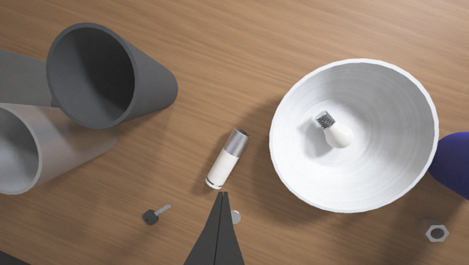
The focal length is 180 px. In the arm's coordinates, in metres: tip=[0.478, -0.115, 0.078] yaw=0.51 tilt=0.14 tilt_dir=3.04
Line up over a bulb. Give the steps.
Bulb: pixel (334, 131)
Going straight down, the gripper lands at: (232, 171)
Error right in the image ≈ 0.101 m
Error up in the image ≈ 0.056 m
Image right, in the arm's axes = (cos(yaw), sin(yaw)) = (cos(0.51), sin(0.51)) = (0.873, 0.488)
Image up, in the arm's axes = (-sin(yaw), cos(yaw)) = (-0.488, 0.873)
Move = error right × image right + error up × image up = 0.101 × (0.873, 0.488) + 0.056 × (-0.488, 0.873) = (0.061, 0.098) m
Goal = tip + move = (0.478, -0.115) + (0.061, 0.098) = (0.539, -0.017) m
Distance to move = √(0.061² + 0.098²) = 0.115 m
Lined up before the move (within 0.02 m)? 0.115 ≥ 0.02, so no
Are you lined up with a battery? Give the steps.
Battery: pixel (227, 158)
Going straight down, the gripper lands at: (232, 171)
Error right in the image ≈ -0.002 m
Error up in the image ≈ 0.023 m
Image right, in the arm's axes = (cos(yaw), sin(yaw)) = (cos(0.51), sin(0.51)) = (0.873, 0.488)
Image up, in the arm's axes = (-sin(yaw), cos(yaw)) = (-0.488, 0.873)
Move = error right × image right + error up × image up = -0.002 × (0.873, 0.488) + 0.023 × (-0.488, 0.873) = (-0.013, 0.019) m
Goal = tip + move = (0.478, -0.115) + (-0.013, 0.019) = (0.465, -0.096) m
Distance to move = √((-0.013)² + 0.019²) = 0.023 m
Lined up (within 0.02 m)? 0.023 ≥ 0.02, so no
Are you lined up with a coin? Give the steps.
Coin: pixel (235, 216)
Going straight down, the gripper lands at: (232, 171)
Error right in the image ≈ 0.004 m
Error up in the image ≈ -0.058 m
Image right, in the arm's axes = (cos(yaw), sin(yaw)) = (cos(0.51), sin(0.51)) = (0.873, 0.488)
Image up, in the arm's axes = (-sin(yaw), cos(yaw)) = (-0.488, 0.873)
Move = error right × image right + error up × image up = 0.004 × (0.873, 0.488) + (-0.058) × (-0.488, 0.873) = (0.032, -0.049) m
Goal = tip + move = (0.478, -0.115) + (0.032, -0.049) = (0.510, -0.164) m
Distance to move = √(0.032² + (-0.049)²) = 0.059 m
Lined up (within 0.02 m)? 0.059 ≥ 0.02, so no
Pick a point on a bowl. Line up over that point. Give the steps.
Bowl: pixel (377, 126)
Going straight down, the gripper lands at: (232, 171)
Error right in the image ≈ 0.148 m
Error up in the image ≈ 0.059 m
Image right, in the arm's axes = (cos(yaw), sin(yaw)) = (cos(0.51), sin(0.51)) = (0.873, 0.488)
Image up, in the arm's axes = (-sin(yaw), cos(yaw)) = (-0.488, 0.873)
Move = error right × image right + error up × image up = 0.148 × (0.873, 0.488) + 0.059 × (-0.488, 0.873) = (0.100, 0.124) m
Goal = tip + move = (0.478, -0.115) + (0.100, 0.124) = (0.578, 0.009) m
Distance to move = √(0.100² + 0.124²) = 0.159 m
Lined up before the move (within 0.02 m)? 0.159 ≥ 0.02, so no
